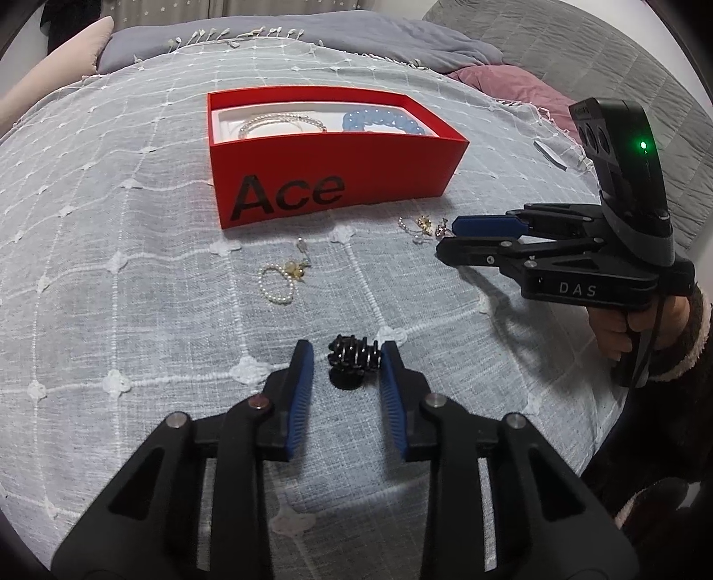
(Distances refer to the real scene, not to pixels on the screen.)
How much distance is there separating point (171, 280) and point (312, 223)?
0.296 feet

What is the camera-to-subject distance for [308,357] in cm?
10.8

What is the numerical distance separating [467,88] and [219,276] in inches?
33.93

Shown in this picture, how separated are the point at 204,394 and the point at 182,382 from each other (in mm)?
12

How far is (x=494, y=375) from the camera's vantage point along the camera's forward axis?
0.13m

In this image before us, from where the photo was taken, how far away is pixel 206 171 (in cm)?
17.7

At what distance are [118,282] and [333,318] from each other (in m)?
0.12

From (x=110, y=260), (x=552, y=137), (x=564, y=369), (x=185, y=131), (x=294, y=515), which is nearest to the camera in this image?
(x=294, y=515)

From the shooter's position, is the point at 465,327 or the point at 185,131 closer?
the point at 465,327

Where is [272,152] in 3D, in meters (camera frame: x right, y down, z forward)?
(-0.036, -0.065, 0.124)

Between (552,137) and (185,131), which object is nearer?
(185,131)

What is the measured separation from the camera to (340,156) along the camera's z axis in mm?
145

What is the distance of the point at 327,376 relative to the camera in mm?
116

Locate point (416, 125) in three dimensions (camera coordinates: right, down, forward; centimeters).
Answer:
(6.1, -13.2, 19.9)

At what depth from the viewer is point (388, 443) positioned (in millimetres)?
102

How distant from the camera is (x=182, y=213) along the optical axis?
15.0 cm

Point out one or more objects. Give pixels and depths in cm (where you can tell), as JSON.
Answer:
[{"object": "gold charm", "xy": [298, 272], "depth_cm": 14.3}, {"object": "grey quilt", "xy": [624, 67]}, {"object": "black ridged ornament", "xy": [354, 357], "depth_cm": 11.3}, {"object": "fuzzy sleeve", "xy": [694, 337]}]

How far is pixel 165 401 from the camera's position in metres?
0.09
